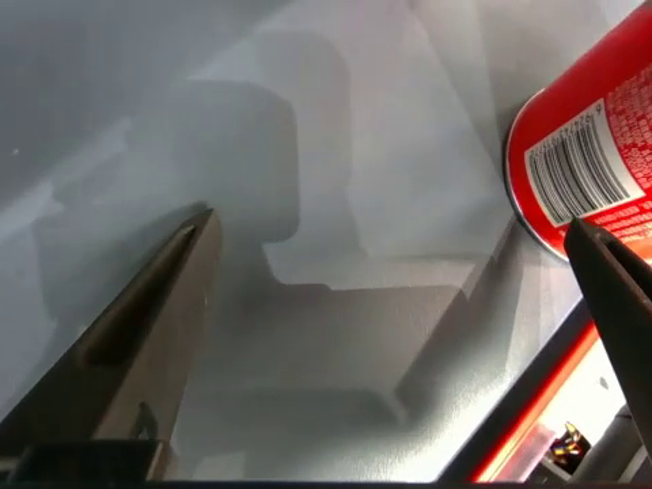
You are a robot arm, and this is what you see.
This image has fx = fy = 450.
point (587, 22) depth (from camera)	15.8 cm
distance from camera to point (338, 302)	13.2 cm
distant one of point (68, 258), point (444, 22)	Point (444, 22)
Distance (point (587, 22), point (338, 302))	13.9 cm
